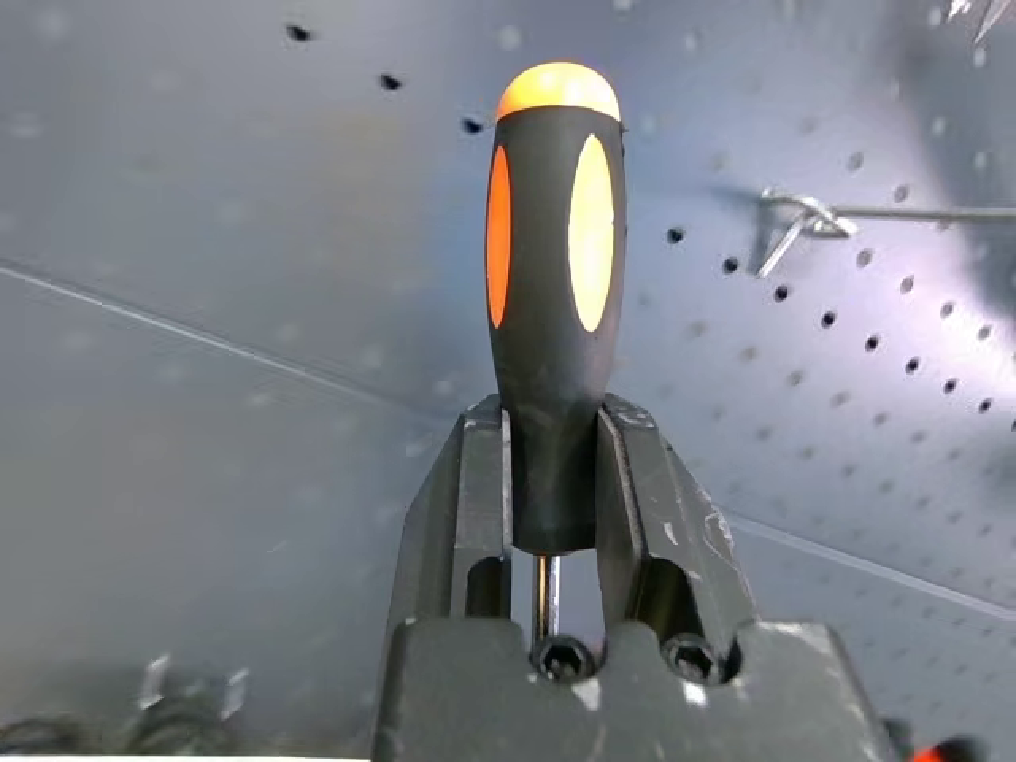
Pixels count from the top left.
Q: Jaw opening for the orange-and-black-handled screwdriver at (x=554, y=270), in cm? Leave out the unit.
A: 2.4
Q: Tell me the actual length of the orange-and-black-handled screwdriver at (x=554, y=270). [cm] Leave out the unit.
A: 8.7
